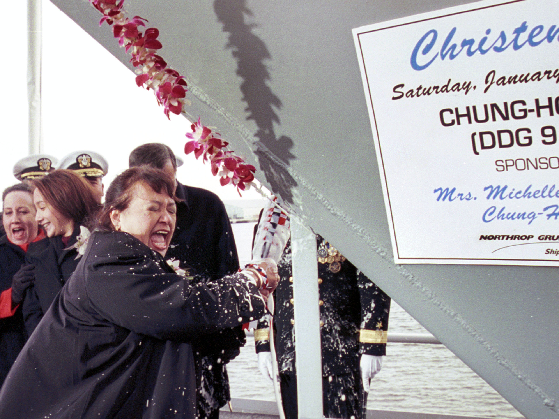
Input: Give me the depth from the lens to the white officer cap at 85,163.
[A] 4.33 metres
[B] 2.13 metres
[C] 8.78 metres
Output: A
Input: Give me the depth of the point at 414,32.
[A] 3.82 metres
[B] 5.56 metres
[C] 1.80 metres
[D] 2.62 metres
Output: D
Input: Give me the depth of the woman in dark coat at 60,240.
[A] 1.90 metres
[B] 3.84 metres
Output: B
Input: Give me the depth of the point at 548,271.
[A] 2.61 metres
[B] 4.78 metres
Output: A
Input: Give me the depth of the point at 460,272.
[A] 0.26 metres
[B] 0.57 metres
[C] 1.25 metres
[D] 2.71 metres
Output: D
